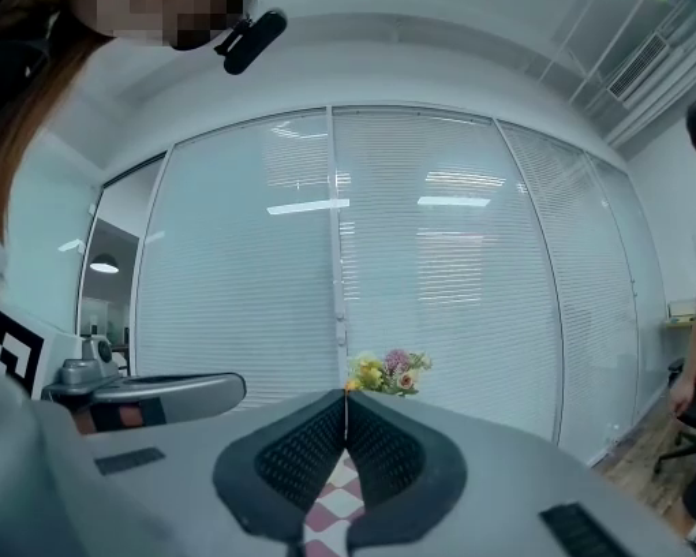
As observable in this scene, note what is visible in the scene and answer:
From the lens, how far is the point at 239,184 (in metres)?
0.903

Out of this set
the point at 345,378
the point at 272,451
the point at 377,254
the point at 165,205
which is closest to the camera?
the point at 272,451

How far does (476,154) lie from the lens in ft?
2.989

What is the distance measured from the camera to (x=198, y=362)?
743 mm

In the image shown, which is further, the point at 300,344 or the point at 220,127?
the point at 220,127

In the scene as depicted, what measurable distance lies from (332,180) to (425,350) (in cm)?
81.1

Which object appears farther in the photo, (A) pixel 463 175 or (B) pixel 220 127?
(B) pixel 220 127

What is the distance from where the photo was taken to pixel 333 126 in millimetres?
952

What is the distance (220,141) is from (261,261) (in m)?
0.849

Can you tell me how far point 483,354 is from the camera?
715 mm

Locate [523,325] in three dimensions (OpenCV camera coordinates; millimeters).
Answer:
(768, 199, 726)

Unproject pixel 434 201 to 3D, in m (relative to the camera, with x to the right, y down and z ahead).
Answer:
(0.386, -0.348, 0.855)

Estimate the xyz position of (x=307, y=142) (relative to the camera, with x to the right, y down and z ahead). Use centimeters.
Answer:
(-20.4, -69.4, 93.8)

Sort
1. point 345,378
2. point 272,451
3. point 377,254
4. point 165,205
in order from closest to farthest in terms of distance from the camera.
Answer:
point 272,451 < point 345,378 < point 377,254 < point 165,205

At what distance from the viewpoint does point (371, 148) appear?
928 mm

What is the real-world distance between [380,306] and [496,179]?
0.897 m

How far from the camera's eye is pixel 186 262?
0.833 meters

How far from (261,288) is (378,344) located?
514 millimetres

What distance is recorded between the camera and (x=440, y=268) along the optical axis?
79.2 centimetres

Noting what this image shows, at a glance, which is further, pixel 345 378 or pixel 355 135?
pixel 355 135

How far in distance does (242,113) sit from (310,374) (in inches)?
59.88

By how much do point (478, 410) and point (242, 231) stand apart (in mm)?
1270

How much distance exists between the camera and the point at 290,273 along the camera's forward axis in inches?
31.80
